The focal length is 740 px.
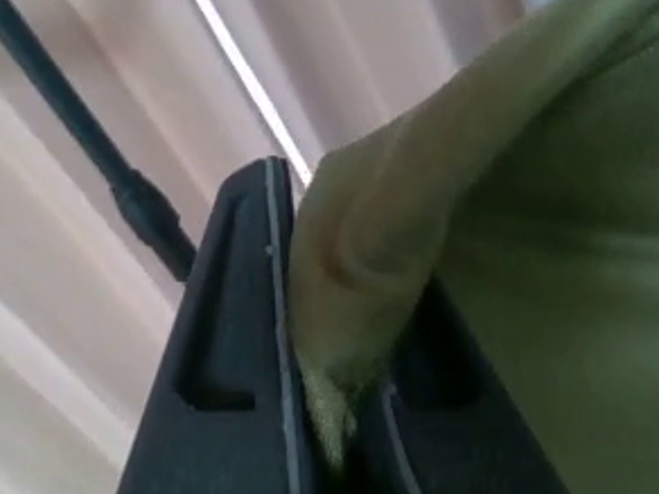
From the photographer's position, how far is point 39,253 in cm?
77.0

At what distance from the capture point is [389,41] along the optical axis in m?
0.710

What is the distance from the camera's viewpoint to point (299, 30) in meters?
0.677

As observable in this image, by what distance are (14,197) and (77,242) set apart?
8.7 cm

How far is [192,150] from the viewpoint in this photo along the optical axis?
29.00 inches

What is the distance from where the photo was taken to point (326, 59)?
0.704m

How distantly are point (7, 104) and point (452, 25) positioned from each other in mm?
438

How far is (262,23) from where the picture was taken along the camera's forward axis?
66.3 centimetres

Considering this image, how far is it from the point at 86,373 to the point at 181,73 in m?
0.435

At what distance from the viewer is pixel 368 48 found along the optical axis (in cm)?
70.7

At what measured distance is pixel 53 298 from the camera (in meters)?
0.815

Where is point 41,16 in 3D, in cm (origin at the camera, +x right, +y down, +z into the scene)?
(-25.4, -20.4, 61.0)

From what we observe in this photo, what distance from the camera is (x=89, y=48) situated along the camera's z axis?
2.105 ft

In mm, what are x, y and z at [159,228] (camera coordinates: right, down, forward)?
(-120, -13, 499)

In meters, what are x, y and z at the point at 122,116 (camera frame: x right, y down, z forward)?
(-0.204, -0.129, 0.697)
